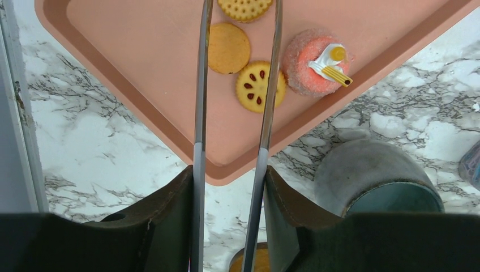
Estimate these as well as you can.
### Turning the photo 90 degrees so its left edge becomes the bottom, would the pink cake be below or above the gripper?
above

### Which of the pink cake or the orange cookie @ 228,42 does not have the other one to its right, from the camera's view?
the pink cake

